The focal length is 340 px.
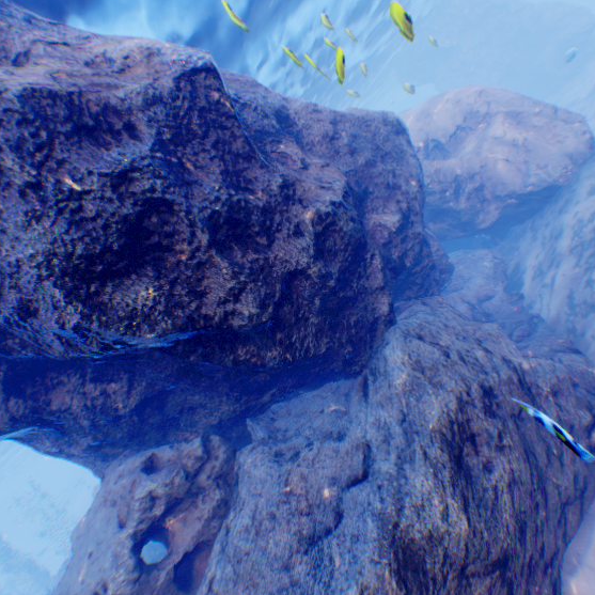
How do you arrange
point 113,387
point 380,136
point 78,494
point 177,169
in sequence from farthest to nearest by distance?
point 78,494 > point 380,136 > point 113,387 > point 177,169

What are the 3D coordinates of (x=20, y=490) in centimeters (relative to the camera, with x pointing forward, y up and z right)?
(5251, -2853, -4081)

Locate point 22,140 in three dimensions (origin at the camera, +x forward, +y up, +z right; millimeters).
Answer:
(3144, 1431, -2487)

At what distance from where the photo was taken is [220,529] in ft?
16.9

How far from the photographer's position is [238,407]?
19.9 ft

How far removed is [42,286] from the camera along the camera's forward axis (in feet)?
10.3

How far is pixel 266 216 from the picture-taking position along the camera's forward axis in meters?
4.56

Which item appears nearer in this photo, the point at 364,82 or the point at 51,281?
the point at 51,281

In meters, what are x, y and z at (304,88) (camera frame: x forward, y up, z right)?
(21.19, 13.20, 0.51)

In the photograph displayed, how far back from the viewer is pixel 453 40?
30.8m

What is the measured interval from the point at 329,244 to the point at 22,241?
3552 mm

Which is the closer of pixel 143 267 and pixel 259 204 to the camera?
pixel 143 267

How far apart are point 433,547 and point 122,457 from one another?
16.3ft

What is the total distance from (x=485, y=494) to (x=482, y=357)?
208 centimetres

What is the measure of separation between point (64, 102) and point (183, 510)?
568 centimetres

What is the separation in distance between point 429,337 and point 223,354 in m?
3.58

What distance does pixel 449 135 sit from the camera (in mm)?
12423

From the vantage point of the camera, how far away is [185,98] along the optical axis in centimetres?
425

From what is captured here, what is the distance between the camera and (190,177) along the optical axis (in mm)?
4125

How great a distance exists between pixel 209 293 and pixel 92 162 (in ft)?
5.63

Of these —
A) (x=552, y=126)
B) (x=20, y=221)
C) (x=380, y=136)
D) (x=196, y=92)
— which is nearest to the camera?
(x=20, y=221)

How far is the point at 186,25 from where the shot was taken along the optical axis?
9.80 m

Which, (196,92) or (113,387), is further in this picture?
(113,387)
